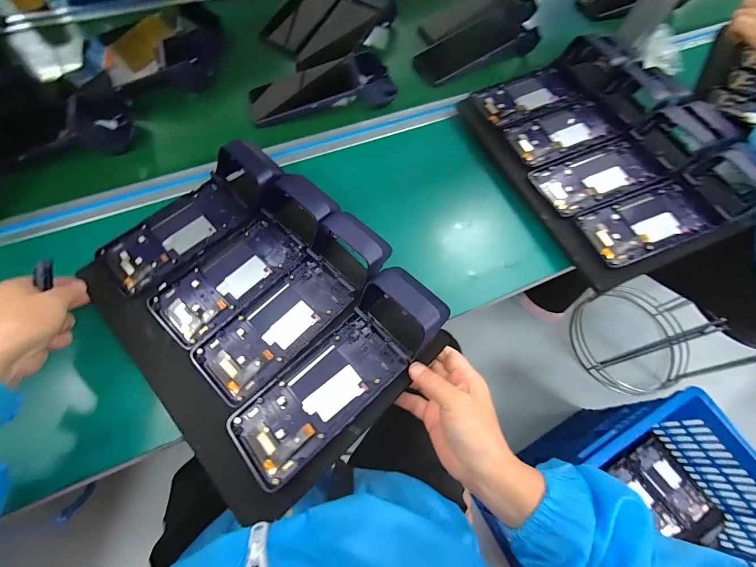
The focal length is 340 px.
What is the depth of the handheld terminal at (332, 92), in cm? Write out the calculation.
Opposite edges: (249, 99), (389, 76)
Real size ≈ 22.3 cm
Size in pixels = √((389 - 249)² + (99 - 76)²) = 142 px
Depth = focal length × real size / size in pixels = 340 × 22.3 / 142 = 53.4 cm
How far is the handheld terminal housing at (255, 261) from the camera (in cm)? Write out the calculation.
Opposite edges: (170, 333), (322, 192)
Real size ≈ 23.1 cm
Size in pixels = √((322 - 170)² + (333 - 192)²) = 207 px
Depth = focal length × real size / size in pixels = 340 × 23.1 / 207 = 37.9 cm
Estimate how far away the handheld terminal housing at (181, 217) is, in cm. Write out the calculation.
Opposite edges: (117, 281), (267, 155)
Real size ≈ 22.9 cm
Size in pixels = √((267 - 117)² + (281 - 155)²) = 196 px
Depth = focal length × real size / size in pixels = 340 × 22.9 / 196 = 39.7 cm
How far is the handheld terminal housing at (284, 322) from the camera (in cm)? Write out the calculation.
Opposite edges: (213, 382), (343, 274)
Real size ≈ 17.6 cm
Size in pixels = √((343 - 213)² + (382 - 274)²) = 169 px
Depth = focal length × real size / size in pixels = 340 × 17.6 / 169 = 35.4 cm
